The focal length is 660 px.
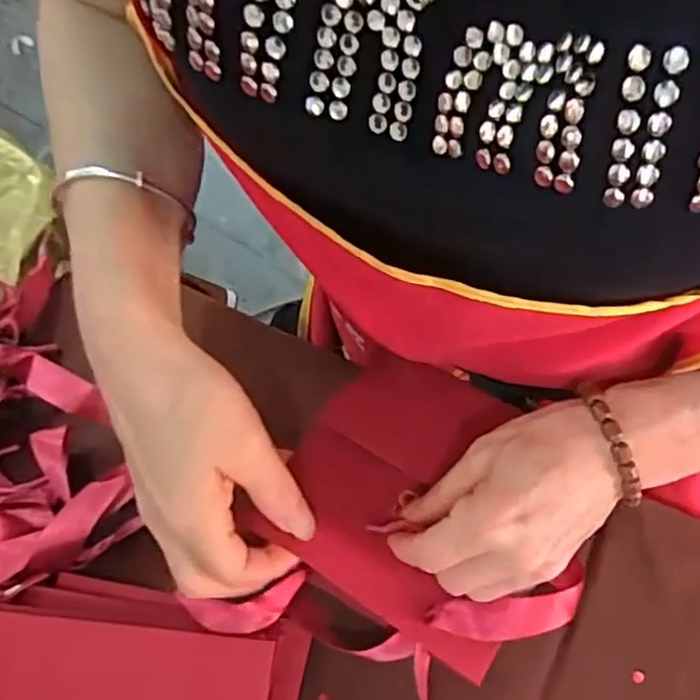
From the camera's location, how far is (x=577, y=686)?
289mm

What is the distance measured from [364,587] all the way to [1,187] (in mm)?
356

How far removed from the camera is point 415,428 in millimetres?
342

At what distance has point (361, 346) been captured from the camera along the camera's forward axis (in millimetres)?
415

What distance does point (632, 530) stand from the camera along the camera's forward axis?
309 millimetres

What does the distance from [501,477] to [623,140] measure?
0.492ft

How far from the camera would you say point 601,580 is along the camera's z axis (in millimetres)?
305

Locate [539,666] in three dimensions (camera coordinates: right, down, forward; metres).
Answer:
(0.095, 0.158, 0.297)

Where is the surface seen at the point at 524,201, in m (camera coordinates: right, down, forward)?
(0.048, -0.037, 0.180)

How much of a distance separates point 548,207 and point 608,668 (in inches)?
9.25

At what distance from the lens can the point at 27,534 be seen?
35.2 centimetres

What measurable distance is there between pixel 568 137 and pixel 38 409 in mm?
356

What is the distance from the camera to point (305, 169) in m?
0.21

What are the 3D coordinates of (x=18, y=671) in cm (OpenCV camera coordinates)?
(-15.3, 15.4, 31.2)

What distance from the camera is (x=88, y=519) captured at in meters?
0.35

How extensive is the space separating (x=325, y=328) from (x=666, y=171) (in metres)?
0.35

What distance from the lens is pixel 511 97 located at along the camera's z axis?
17.5 cm
